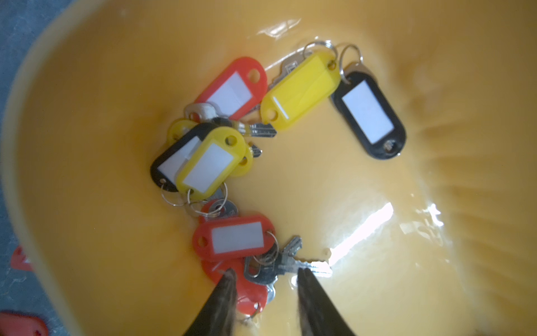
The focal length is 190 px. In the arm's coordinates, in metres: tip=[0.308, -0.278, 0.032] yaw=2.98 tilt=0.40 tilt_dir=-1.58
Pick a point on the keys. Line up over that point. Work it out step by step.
Keys: pixel (221, 162)
Spot straight below the gripper: (268, 257)
Offset right in the image ≈ -0.025 m
Offset up in the image ≈ 0.053 m
Image right, in the arm's axes = (cos(yaw), sin(yaw)) = (cos(2.98), sin(2.98)) = (-0.987, 0.161)
Image up, in the arm's axes = (-sin(yaw), cos(yaw)) = (-0.161, -0.987)
Move = offset right · image right + offset up · image up = -0.025 · (-0.987, 0.161) + 0.053 · (-0.161, -0.987) = (0.016, -0.056) m
New position = tip + move = (0.308, -0.278) + (0.016, -0.056) = (0.324, -0.334) m
Distance to move = √(0.016² + (-0.056)²) = 0.058 m
Lined up before the move (within 0.02 m)? 0.058 ≥ 0.02, so no
